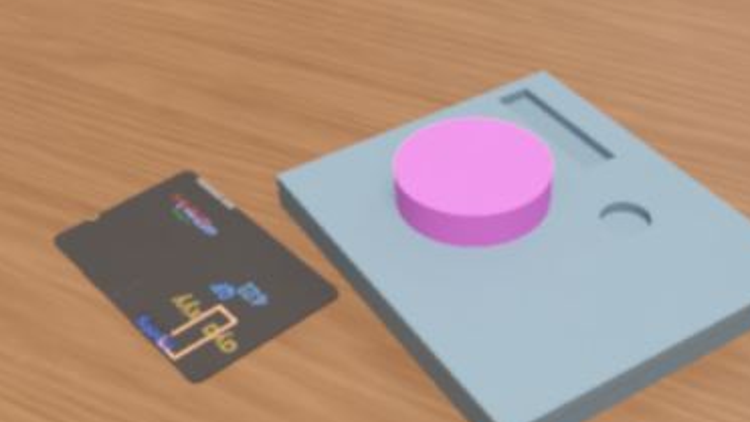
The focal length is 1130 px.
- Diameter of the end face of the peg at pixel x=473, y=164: 5 cm
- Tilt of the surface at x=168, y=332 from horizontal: 0 deg
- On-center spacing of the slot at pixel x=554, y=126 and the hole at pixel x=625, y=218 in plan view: 5 cm
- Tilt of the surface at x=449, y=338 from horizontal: 0 deg
